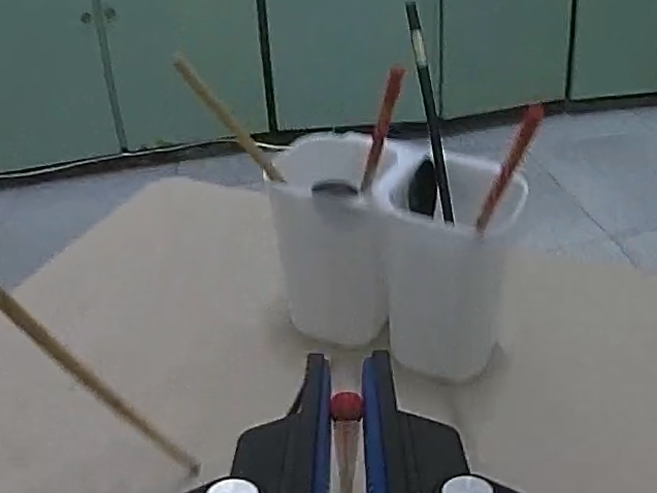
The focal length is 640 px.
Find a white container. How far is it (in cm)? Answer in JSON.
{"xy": [445, 276], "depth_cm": 34.4}
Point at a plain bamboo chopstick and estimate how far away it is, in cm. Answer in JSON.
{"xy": [238, 132], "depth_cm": 34.8}
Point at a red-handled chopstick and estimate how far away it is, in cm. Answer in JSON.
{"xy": [507, 173], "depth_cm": 27.6}
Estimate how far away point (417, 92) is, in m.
1.818
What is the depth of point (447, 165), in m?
0.381
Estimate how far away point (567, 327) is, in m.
0.423
